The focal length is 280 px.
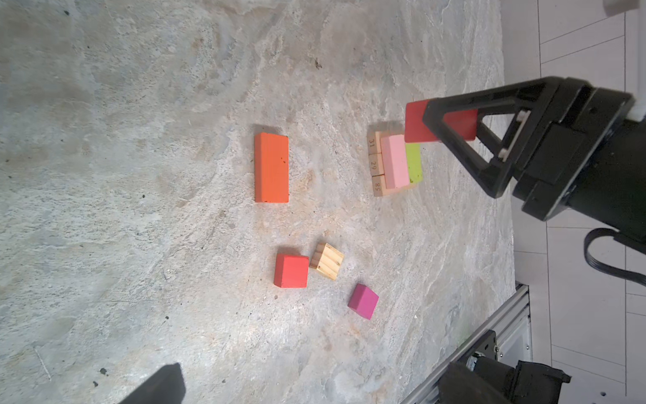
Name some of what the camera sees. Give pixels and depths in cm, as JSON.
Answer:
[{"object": "red arch", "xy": [414, 122], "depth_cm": 26.1}]

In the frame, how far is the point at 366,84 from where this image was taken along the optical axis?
0.367 metres

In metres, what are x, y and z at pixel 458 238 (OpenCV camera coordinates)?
(0.241, 0.063, 0.507)

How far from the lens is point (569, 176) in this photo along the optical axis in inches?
6.65

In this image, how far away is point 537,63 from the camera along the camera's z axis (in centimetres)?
63.5

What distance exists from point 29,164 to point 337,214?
0.259 meters

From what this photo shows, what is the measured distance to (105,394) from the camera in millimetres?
189

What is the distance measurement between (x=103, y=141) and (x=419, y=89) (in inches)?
15.89

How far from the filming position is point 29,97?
173 millimetres

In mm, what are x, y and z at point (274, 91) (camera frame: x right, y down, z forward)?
(-50, -102, 284)

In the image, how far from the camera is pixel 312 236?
12.12 inches

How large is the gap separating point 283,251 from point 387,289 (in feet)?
0.577

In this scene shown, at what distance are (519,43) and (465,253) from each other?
46.4cm

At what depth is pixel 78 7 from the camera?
19.1cm

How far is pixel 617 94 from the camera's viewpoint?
16.5 cm

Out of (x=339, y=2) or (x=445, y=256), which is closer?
(x=339, y=2)

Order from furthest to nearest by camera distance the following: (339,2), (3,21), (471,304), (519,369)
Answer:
1. (471,304)
2. (519,369)
3. (339,2)
4. (3,21)

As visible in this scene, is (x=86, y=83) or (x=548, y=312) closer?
(x=86, y=83)
